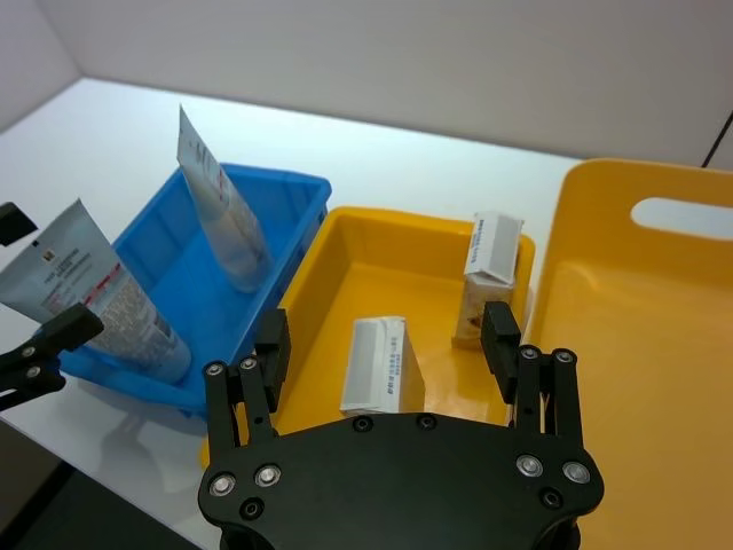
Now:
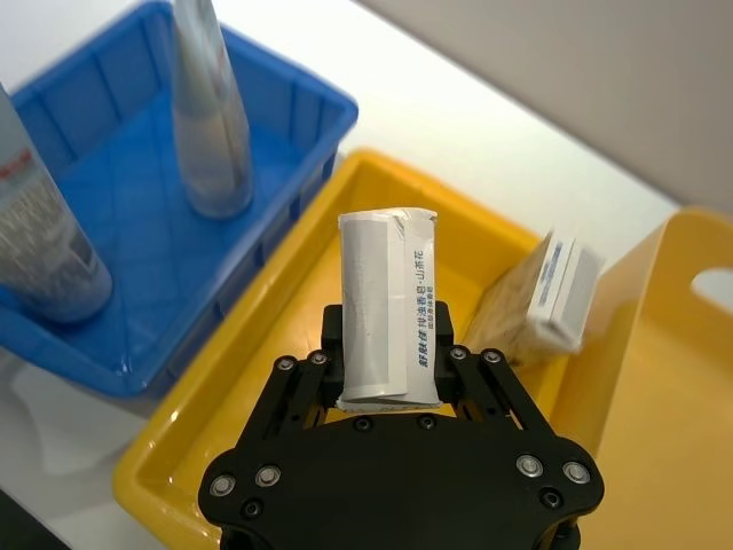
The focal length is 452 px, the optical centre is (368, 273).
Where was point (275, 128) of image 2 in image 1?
[284, 220]
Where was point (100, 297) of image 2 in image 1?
[183, 364]
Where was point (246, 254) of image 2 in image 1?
[267, 298]
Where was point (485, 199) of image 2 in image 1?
[457, 219]
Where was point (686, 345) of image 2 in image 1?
[666, 276]
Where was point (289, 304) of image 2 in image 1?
[317, 336]
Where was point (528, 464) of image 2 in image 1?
on the gripper
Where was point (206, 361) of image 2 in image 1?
hidden
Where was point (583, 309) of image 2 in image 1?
[509, 257]
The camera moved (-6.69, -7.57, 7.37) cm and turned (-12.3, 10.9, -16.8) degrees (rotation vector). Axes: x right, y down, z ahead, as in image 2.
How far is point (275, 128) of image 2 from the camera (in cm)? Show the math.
In image 1: (284, 220)
Lens distortion: small
Corrected for the turn = (284, 220) rotated by (12.3, -10.9, 16.8) degrees = (221, 74)
Shift in x = 221 - 275 = -54 px
Pixels from centre = 221 - 368 = -147 px
Depth = (focal length * move right - pixels from centre * move ahead) / shift = (452 * (-6.69) - (-147) * 7.37) / (-54) = (-3023.88 - (-1083.39)) / (-54) = -1940.49 / (-54) = 35.9 cm
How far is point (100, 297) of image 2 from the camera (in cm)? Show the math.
In image 1: (183, 364)
Lens distortion: small
Corrected for the turn = (183, 364) rotated by (12.3, -10.9, 16.8) degrees = (69, 195)
Shift in y = 195 - 297 = -102 px
Pixels from centre = 195 - 273 = -78 px
Depth = (focal length * move down - pixels from centre * move ahead) / shift = (452 * (-7.57) - (-78) * 7.37) / (-102) = (-3421.64 - (-574.86)) / (-102) = -2846.78 / (-102) = 27.9 cm
